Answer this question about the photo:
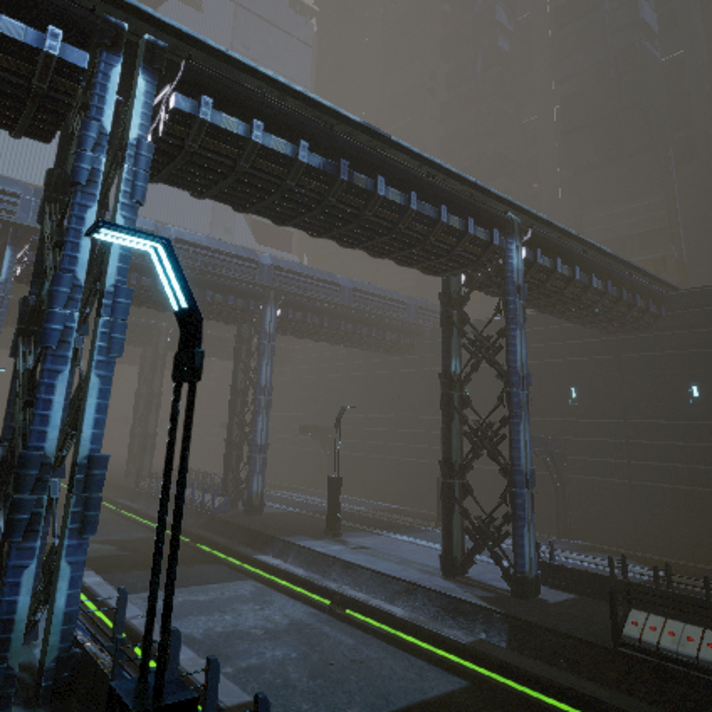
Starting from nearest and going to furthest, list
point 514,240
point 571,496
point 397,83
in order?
point 514,240
point 571,496
point 397,83

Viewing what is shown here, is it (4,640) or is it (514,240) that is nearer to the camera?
(4,640)

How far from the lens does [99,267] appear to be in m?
10.4

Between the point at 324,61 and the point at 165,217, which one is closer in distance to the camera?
the point at 165,217

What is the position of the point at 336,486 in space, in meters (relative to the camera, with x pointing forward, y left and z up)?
(24.78, 1.01, -5.64)

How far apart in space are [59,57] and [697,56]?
48.8 m

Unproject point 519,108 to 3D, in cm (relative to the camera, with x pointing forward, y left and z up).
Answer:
(5233, -1587, 2446)

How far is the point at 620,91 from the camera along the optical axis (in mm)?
42346

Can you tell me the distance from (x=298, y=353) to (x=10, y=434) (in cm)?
3850

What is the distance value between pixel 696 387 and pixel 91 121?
2709 cm

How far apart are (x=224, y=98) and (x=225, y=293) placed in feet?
57.6

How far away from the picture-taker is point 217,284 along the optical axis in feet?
89.5

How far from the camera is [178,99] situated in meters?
10.4

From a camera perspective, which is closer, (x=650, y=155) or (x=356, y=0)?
(x=650, y=155)

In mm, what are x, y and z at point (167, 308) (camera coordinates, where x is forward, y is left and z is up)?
(27094, 9958, 2544)

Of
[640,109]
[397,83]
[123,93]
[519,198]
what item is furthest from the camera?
[397,83]

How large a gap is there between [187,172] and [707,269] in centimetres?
3989

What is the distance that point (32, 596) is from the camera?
10.1 meters

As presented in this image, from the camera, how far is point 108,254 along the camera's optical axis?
9.37 meters

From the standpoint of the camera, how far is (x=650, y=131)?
136 feet

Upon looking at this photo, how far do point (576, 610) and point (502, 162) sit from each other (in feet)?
139

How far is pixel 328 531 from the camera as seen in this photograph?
80.6 feet

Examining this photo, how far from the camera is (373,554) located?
71.1 ft
